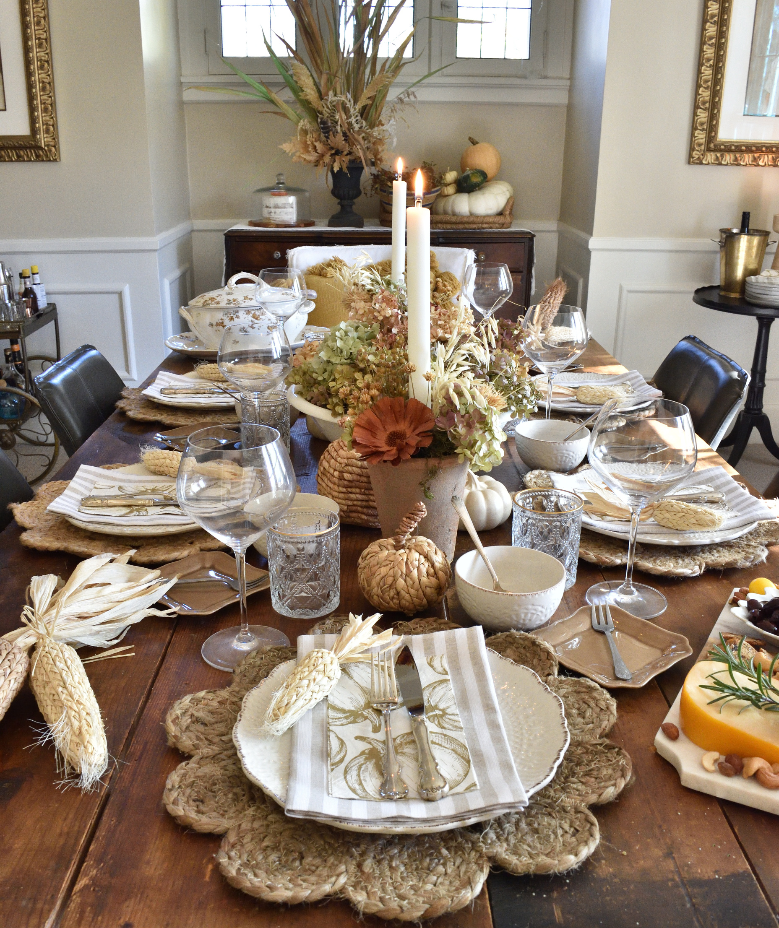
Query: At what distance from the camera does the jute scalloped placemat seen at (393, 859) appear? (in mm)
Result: It's roughly 976mm from the lens.
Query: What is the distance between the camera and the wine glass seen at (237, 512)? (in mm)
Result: That's 1188mm.
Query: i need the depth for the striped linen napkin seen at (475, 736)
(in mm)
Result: I'd say 1069mm.
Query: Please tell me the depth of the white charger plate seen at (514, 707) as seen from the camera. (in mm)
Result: Roughly 1112mm.
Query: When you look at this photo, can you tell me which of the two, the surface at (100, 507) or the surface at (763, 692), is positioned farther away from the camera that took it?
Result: The surface at (100, 507) is the more distant one.
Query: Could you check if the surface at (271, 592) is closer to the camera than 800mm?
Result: no
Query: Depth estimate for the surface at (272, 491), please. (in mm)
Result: 1188mm or so.
